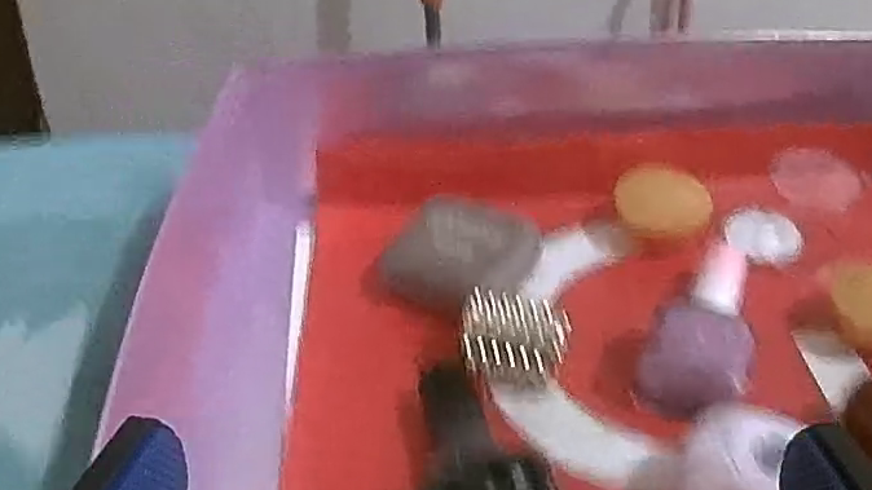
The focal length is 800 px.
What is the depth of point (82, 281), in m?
0.292
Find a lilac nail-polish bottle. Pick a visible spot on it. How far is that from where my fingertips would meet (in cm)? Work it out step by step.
Where the fingertips would meet: at (476, 418), depth: about 13.1 cm
Lilac nail-polish bottle: at (696, 356), depth: about 23.1 cm
Ahead = object depth - fingertip depth = 23.1 - 13.1 = 10.0 cm
Right of the fingertips: about 6.6 cm
Down from the fingertips: about 0.9 cm
Straight-line distance = sqrt(ahead^2 + right^2 + down^2) = sqrt(10.0^2 + 6.6^2 + 0.9^2) = 12.0 cm
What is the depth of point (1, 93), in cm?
110.6
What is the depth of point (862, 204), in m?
0.322
